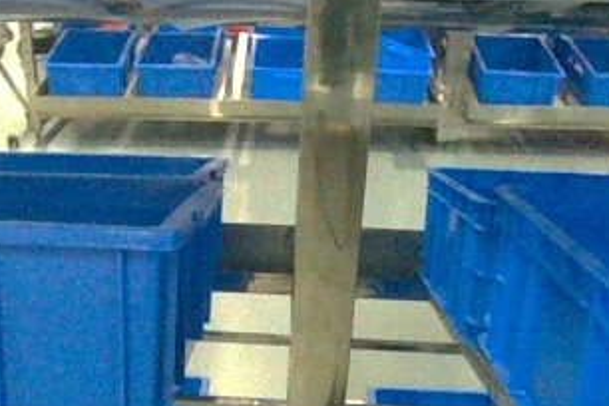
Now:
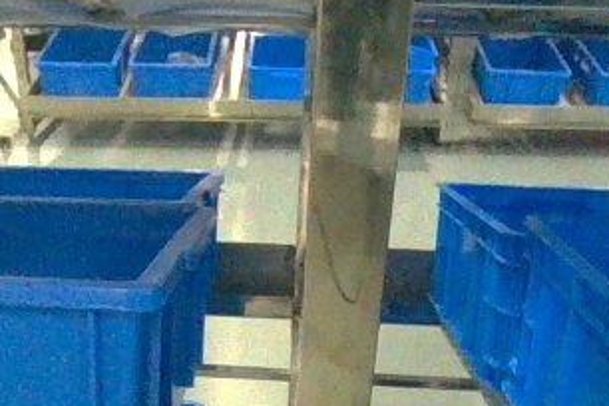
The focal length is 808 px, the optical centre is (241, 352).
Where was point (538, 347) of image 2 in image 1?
[507, 299]
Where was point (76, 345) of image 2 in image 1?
[106, 281]
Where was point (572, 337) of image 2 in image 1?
[533, 284]
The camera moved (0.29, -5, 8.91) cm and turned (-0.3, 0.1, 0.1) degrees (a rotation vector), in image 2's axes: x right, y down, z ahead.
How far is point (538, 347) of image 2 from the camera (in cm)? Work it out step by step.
Same point in image 1: (507, 299)
Lens distortion: small
Without the rotation = (507, 299) rotated by (0.3, -0.1, -0.1) degrees = (505, 294)
Disparity in y = 294 − 347 = -53 px
Pixels from centre = 294 − 352 = -58 px
Depth = (focal length × move down − pixels from centre × move ahead) / disparity = (808 × (-5) − (-58) × 8.91) / (-53) = (-4040 − (-516.78)) / (-53) = -3523.22 / (-53) = 66.5 cm
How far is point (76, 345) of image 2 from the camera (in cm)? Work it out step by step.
Same point in image 1: (106, 281)
Lens distortion: small
Without the rotation = (106, 281) rotated by (0.3, -0.1, -0.1) degrees = (104, 277)
Disparity in y = 277 − 345 = -68 px
Pixels from centre = 277 − 352 = -75 px
Depth = (focal length × move down − pixels from centre × move ahead) / disparity = (808 × (-5) − (-75) × 8.91) / (-68) = (-4040 − (-668.25)) / (-68) = -3371.75 / (-68) = 49.6 cm
